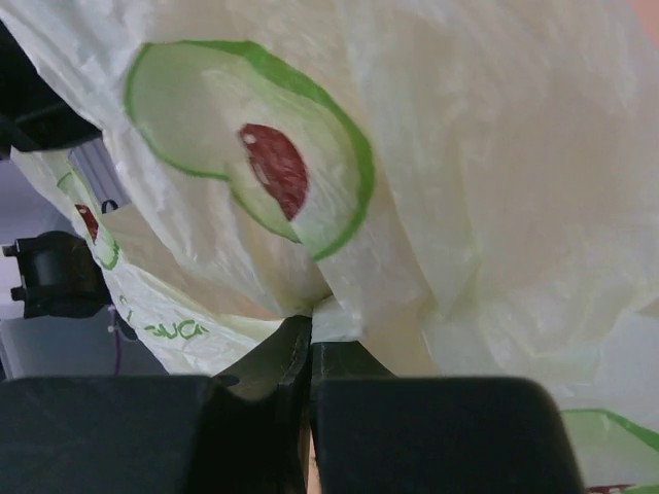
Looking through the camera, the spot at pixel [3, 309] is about 16 in away.
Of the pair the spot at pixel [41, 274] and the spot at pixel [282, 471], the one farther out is the spot at pixel [41, 274].
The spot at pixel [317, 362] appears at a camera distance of 3 in.
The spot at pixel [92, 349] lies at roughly 24 in from the camera.
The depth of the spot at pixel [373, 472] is 1 in.
